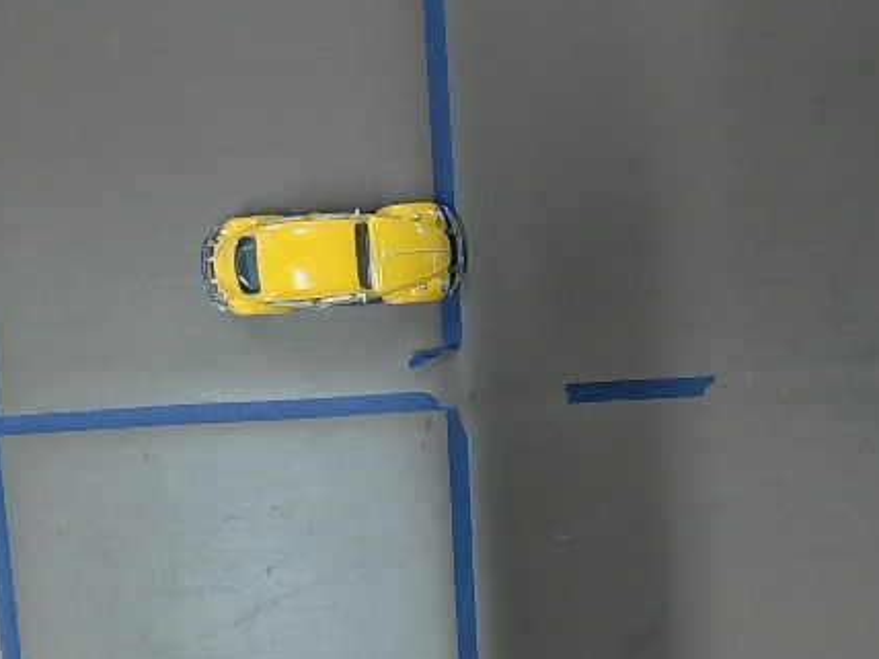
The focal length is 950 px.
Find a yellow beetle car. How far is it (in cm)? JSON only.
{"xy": [399, 253], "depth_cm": 44.8}
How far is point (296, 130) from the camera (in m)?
0.477
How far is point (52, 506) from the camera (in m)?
0.497
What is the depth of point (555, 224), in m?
0.478
